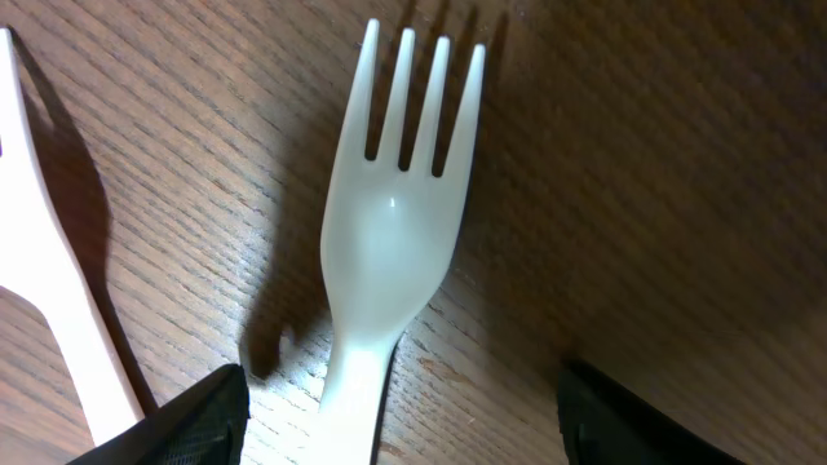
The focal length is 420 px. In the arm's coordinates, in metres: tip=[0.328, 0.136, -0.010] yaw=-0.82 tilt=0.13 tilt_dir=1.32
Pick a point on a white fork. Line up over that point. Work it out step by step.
White fork: pixel (394, 208)
Spot straight below the gripper: (414, 370)
Error right in the picture ≈ -0.004 m
Error up in the picture ≈ 0.042 m
Picture right, in the arm's axes = (cos(yaw), sin(yaw)) = (cos(-0.82), sin(-0.82)) = (0.682, -0.731)
Picture up, in the arm's axes = (-sin(yaw), cos(yaw)) = (0.731, 0.682)
Move = error right × picture right + error up × picture up = -0.004 × (0.682, -0.731) + 0.042 × (0.731, 0.682) = (0.028, 0.032) m
Target = tip + move = (0.328, 0.136) + (0.028, 0.032) = (0.356, 0.168) m
Distance to move = √(0.028² + 0.032²) = 0.043 m
Already lined up (within 0.02 m)? 0.043 ≥ 0.02, so no
